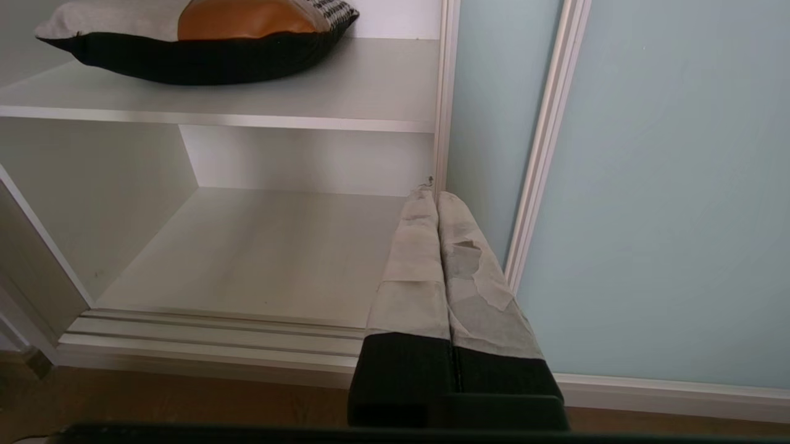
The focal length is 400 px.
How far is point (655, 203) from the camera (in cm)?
48.6
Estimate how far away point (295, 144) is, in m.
1.058
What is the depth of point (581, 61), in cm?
39.1
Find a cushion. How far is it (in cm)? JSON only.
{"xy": [179, 42], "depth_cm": 56.4}
